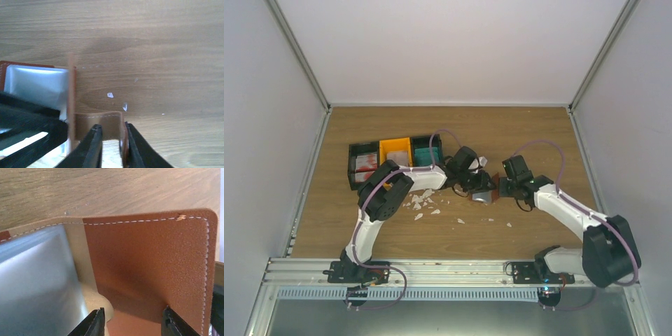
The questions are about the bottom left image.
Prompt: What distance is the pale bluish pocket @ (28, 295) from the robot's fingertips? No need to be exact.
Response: 53 millimeters

